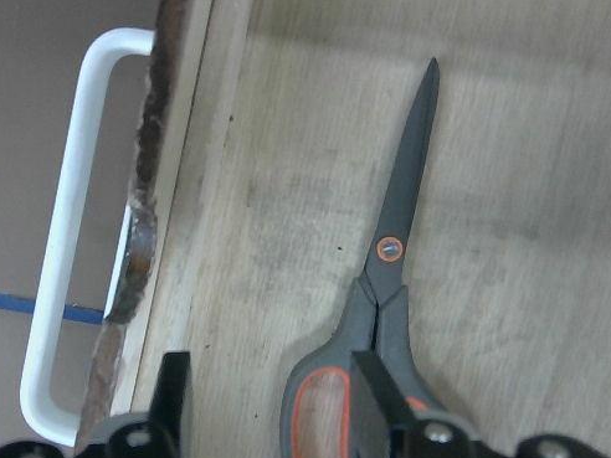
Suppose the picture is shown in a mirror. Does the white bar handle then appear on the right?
yes
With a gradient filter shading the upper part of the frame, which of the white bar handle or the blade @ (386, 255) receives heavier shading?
the blade
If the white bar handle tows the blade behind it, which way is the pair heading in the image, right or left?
left
